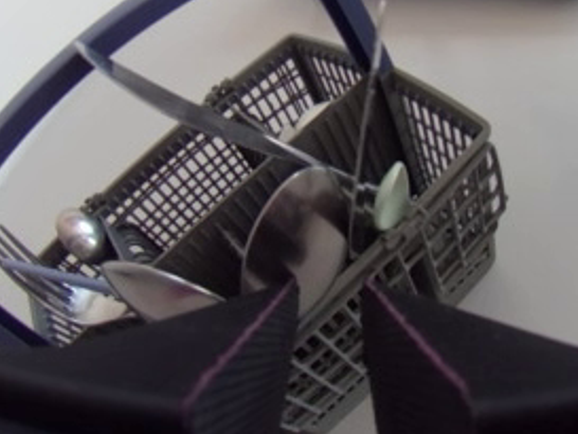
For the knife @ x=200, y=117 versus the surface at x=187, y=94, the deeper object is the surface at x=187, y=94.
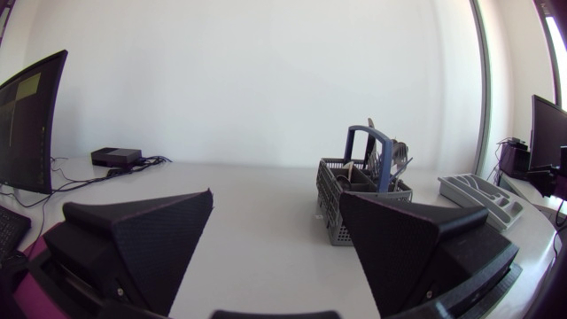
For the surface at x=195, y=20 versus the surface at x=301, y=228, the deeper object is the surface at x=195, y=20.
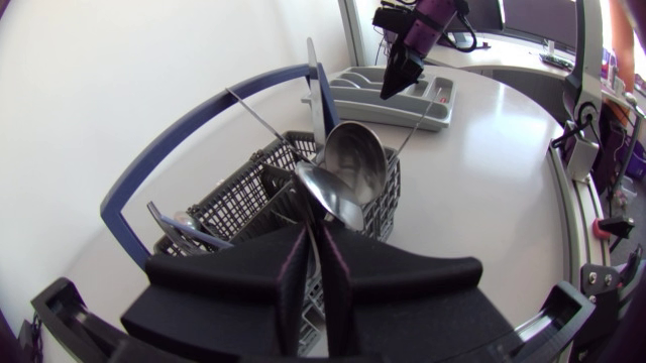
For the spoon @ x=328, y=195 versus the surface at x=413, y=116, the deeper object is the surface at x=413, y=116.
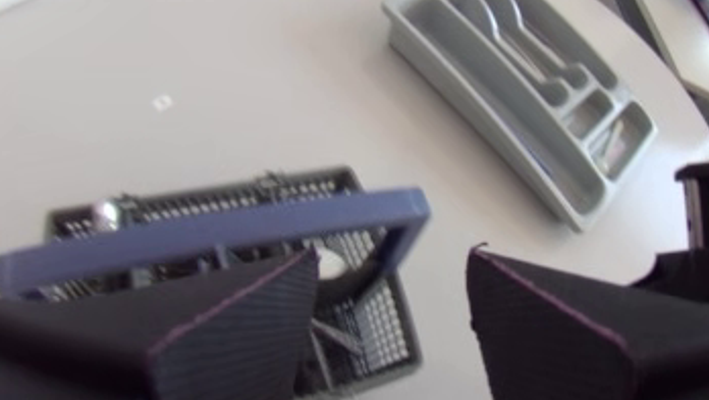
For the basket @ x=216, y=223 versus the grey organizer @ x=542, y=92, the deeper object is the grey organizer.
